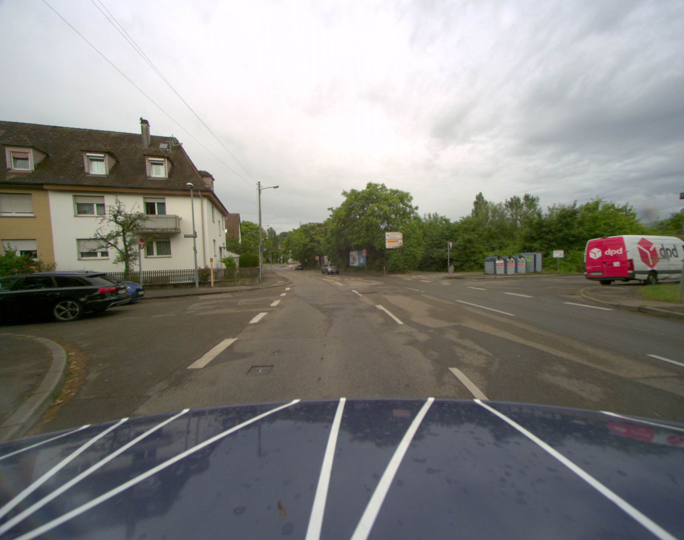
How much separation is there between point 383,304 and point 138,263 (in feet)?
58.6

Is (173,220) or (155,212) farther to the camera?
(155,212)

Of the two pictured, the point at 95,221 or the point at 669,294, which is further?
the point at 95,221

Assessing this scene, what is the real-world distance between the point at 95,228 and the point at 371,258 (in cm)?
2652

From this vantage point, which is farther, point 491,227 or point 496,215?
point 496,215

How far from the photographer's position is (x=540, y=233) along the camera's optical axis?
2785 centimetres

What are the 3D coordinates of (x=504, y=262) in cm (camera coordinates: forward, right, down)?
(2335, 1463, -71)

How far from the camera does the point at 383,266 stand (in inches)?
1271

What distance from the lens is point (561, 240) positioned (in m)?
26.7

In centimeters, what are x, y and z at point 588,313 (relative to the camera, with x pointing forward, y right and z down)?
(773, 735, 130)

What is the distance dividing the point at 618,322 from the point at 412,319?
201 inches

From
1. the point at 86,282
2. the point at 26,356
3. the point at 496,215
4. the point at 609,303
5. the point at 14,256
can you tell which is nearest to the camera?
the point at 26,356

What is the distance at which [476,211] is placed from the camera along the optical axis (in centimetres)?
4887

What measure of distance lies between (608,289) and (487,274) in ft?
40.8

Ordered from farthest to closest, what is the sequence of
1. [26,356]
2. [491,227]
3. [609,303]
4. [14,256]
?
[491,227] > [14,256] > [609,303] > [26,356]

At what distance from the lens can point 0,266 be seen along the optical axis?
45.2 feet

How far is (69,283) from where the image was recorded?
794cm

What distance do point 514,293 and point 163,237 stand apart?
2219cm

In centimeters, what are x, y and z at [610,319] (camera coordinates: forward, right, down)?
(695, 719, 133)

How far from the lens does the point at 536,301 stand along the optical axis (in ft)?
34.0

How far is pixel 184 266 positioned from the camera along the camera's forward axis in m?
19.2

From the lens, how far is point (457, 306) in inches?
365

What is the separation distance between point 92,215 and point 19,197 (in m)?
3.65
